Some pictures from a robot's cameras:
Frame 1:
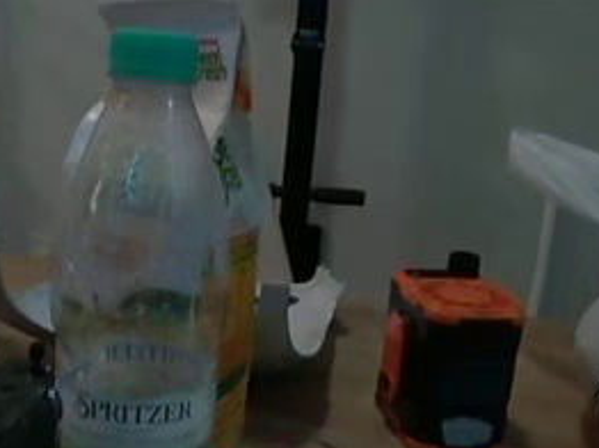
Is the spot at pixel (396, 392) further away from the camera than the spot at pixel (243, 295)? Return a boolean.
true
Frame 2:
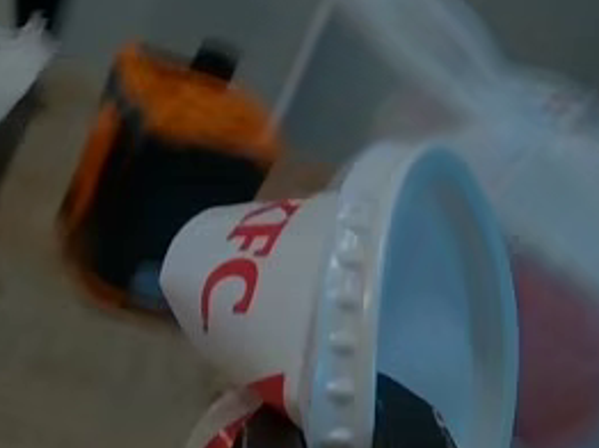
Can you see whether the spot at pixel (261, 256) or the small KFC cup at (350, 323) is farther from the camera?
the spot at pixel (261, 256)
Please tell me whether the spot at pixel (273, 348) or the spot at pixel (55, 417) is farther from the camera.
the spot at pixel (55, 417)
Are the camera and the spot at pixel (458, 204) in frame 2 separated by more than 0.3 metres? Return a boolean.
false
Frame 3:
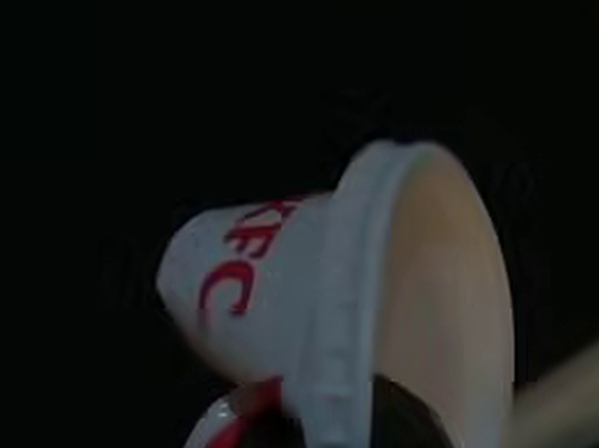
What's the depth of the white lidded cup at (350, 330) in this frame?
0.093 metres
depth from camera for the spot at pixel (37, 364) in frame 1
0.475 metres
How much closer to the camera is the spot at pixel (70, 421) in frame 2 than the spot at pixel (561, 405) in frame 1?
0.283 metres
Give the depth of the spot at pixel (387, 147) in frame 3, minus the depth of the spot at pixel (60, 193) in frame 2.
-0.312 metres
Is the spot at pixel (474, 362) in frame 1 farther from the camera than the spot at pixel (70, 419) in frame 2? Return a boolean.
true
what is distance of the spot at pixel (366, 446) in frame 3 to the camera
0.085 metres
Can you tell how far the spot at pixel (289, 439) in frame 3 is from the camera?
0.085 metres
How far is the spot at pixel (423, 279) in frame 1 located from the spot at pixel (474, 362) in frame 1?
0.059 metres
